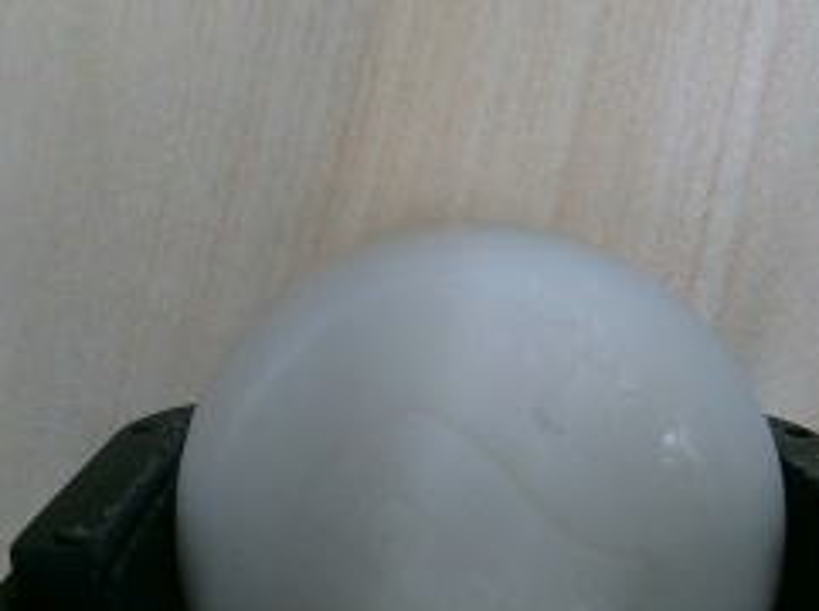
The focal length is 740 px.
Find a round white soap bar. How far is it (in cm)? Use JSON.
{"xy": [480, 493], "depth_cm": 6.7}
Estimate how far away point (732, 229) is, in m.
0.10
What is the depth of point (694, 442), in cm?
6.9
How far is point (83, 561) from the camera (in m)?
0.07
